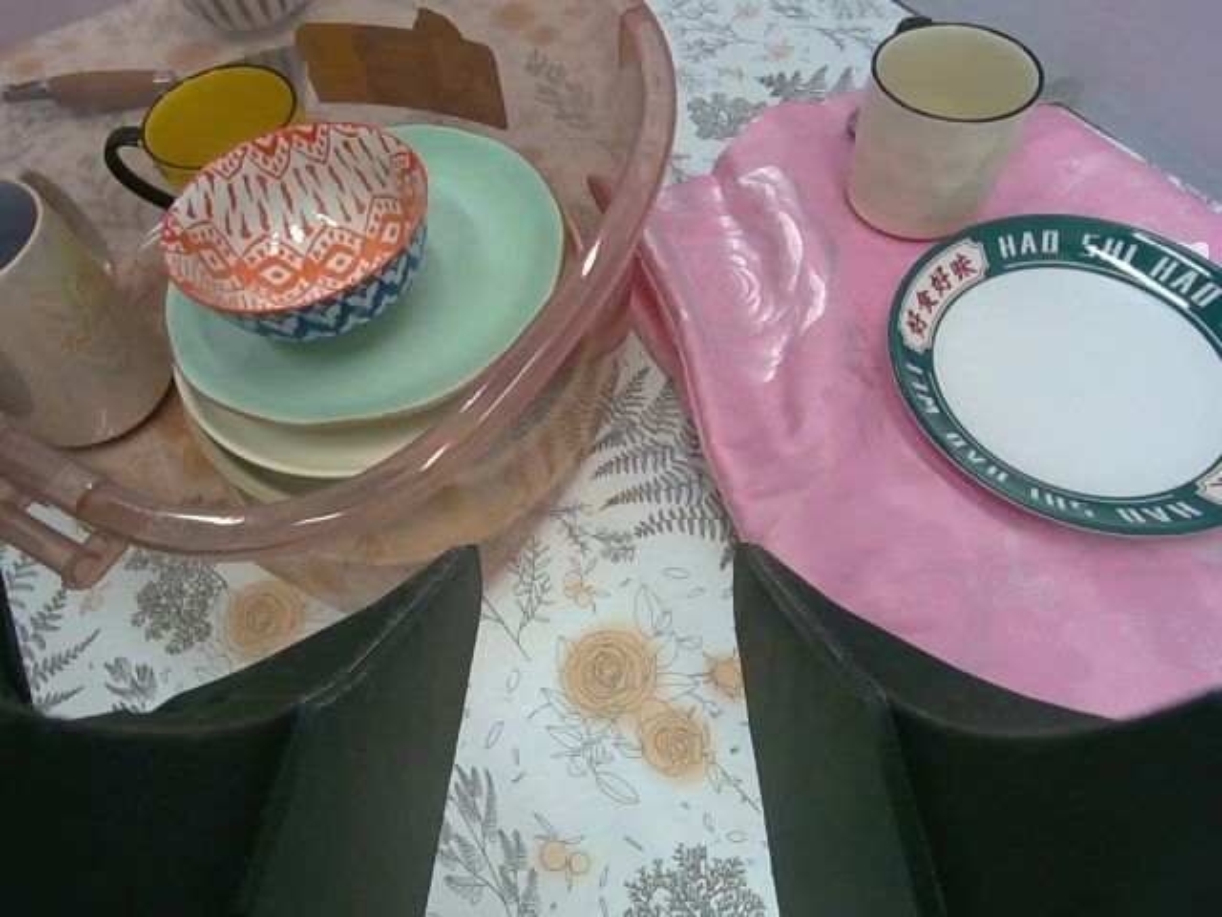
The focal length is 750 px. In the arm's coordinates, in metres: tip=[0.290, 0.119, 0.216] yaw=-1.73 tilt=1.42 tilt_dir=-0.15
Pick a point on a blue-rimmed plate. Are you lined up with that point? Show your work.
Blue-rimmed plate: at (1054, 342)
Where the gripper would land if lowered straight down: (634, 754)
Gap right in the picture: about 0.231 m
Gap up in the picture: about 0.203 m
Picture right, in the arm's axes = (cos(yaw), sin(yaw)) = (cos(-1.73), sin(-1.73)) = (-0.159, -0.987)
Picture up, in the arm's axes = (-sin(yaw), cos(yaw)) = (0.987, -0.159)
Move = gap right * picture right + gap up * picture up = 0.231 * (-0.159, -0.987) + 0.203 * (0.987, -0.159) = (0.164, -0.260) m
Target = tip + move = (0.290, 0.119) + (0.164, -0.260) = (0.454, -0.141) m
Distance to move = sqrt(0.164^2 + (-0.260)^2) = 0.307 m
Lined up (within 0.02 m)? 0.307 >= 0.02, so no
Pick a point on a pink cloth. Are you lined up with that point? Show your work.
Pink cloth: at (766, 323)
Where the gripper would land if lowered straight down: (634, 754)
Gap right in the picture: about 0.078 m
Gap up in the picture: about 0.222 m
Picture right, in the arm's axes = (cos(yaw), sin(yaw)) = (cos(-1.73), sin(-1.73)) = (-0.159, -0.987)
Picture up, in the arm's axes = (-sin(yaw), cos(yaw)) = (0.987, -0.159)
Move = gap right * picture right + gap up * picture up = 0.078 * (-0.159, -0.987) + 0.222 * (0.987, -0.159) = (0.207, -0.112) m
Target = tip + move = (0.290, 0.119) + (0.207, -0.112) = (0.497, 0.007) m
Distance to move = sqrt(0.207^2 + (-0.112)^2) = 0.235 m
Lined up (within 0.02 m)? 0.235 >= 0.02, so no
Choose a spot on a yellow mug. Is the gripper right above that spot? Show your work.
Yellow mug: at (222, 106)
Where the gripper would land if lowered straight down: (634, 754)
Gap right in the picture: about -0.232 m
Gap up in the picture: about 0.344 m
Picture right, in the arm's axes = (cos(yaw), sin(yaw)) = (cos(-1.73), sin(-1.73)) = (-0.159, -0.987)
Picture up, in the arm's axes = (-sin(yaw), cos(yaw)) = (0.987, -0.159)
Move = gap right * picture right + gap up * picture up = -0.232 * (-0.159, -0.987) + 0.344 * (0.987, -0.159) = (0.376, 0.174) m
Target = tip + move = (0.290, 0.119) + (0.376, 0.174) = (0.666, 0.293) m
Distance to move = sqrt(0.376^2 + 0.174^2) = 0.414 m
Lined up (within 0.02 m)? 0.414 >= 0.02, so no
